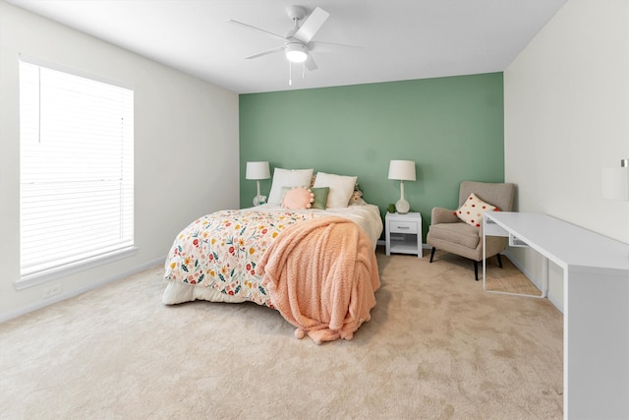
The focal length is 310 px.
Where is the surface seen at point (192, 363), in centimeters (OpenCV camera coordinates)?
(-72, 90, 185)

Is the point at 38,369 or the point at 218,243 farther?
the point at 218,243

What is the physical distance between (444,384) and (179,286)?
209 cm

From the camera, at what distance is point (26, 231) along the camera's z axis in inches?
100

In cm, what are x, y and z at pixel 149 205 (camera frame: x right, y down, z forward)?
(-192, -6, 366)

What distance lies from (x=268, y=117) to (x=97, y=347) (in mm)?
4019

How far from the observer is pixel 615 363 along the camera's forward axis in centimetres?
125

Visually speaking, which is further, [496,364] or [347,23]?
[347,23]

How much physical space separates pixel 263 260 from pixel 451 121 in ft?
11.3

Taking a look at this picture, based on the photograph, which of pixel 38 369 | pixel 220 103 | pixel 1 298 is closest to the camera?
pixel 38 369

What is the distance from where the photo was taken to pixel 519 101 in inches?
139

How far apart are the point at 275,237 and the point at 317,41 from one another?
1.81 meters

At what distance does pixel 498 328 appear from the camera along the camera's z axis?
2232 millimetres

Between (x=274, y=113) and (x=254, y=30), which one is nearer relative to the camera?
(x=254, y=30)

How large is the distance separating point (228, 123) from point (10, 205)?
10.3 feet

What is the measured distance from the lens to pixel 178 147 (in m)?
4.04

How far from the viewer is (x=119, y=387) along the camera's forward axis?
164 centimetres

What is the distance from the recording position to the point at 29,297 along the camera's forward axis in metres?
2.54

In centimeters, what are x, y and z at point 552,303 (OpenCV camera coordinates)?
(199, 78, 261)

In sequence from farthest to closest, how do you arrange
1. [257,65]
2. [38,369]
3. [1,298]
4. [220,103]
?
[220,103] → [257,65] → [1,298] → [38,369]

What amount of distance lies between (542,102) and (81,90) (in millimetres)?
4281

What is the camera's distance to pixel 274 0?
235 centimetres

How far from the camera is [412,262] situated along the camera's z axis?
12.8ft
